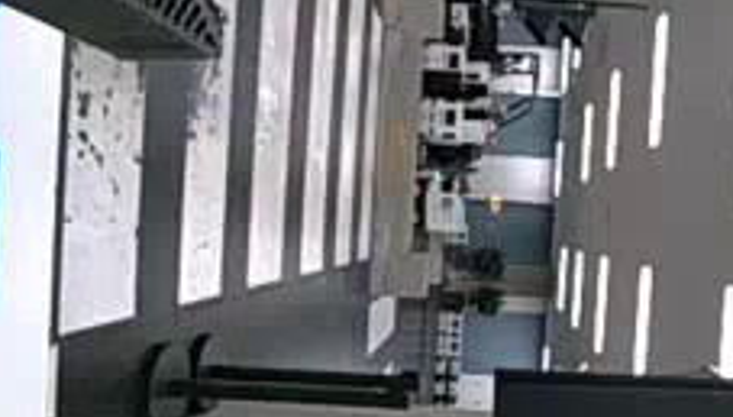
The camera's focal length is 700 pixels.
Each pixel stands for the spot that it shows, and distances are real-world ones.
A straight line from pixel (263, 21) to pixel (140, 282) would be 1.57 m long.
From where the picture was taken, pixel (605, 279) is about 8.07 m away.
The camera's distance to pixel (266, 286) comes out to 3.72 m.
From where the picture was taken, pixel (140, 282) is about 2.44 m away.
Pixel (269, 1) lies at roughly 3.53 m from the camera.
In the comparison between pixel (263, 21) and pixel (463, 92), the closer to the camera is pixel (263, 21).
